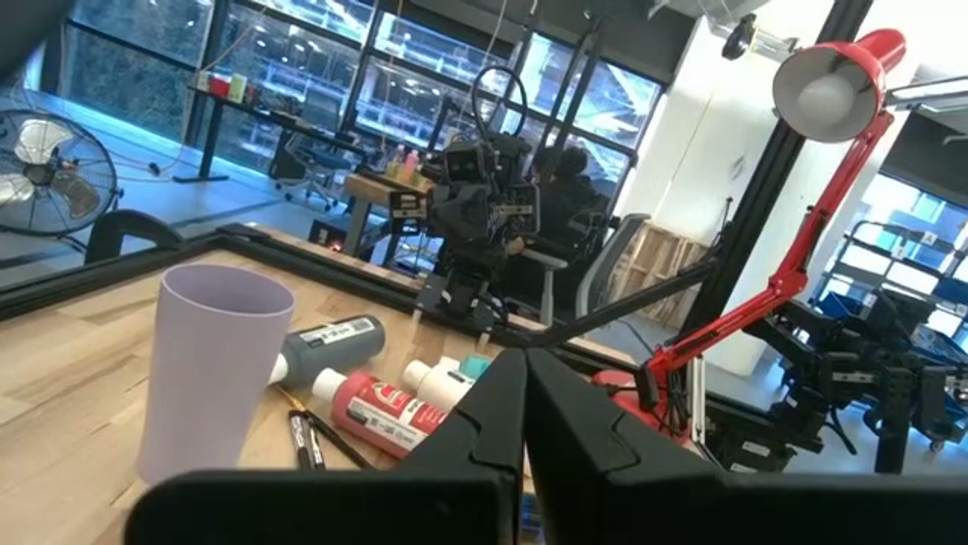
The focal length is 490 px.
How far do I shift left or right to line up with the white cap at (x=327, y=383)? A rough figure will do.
left by 15 centimeters
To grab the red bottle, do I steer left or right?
left
